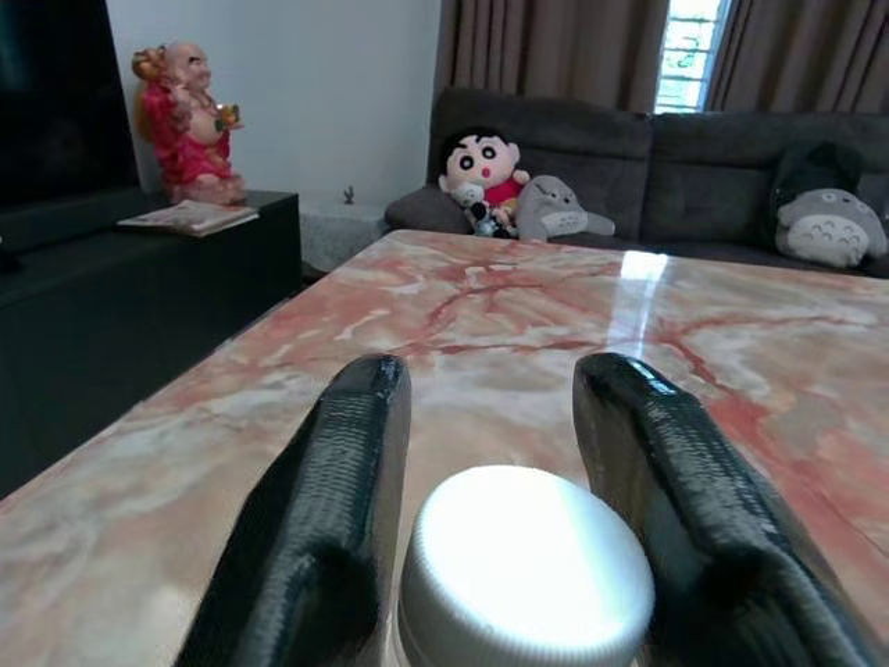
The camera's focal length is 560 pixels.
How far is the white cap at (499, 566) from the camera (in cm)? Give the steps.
Actual size ≈ 2.8 cm
Edge pixels: (404, 566), (647, 566)
Size in pixels = 647 - 404 = 243 px
Distance = focal length × actual size / size in pixels = 560 × 2.8 / 243 = 6.5 cm
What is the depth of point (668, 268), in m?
0.676
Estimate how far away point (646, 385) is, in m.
0.080
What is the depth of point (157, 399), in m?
0.353
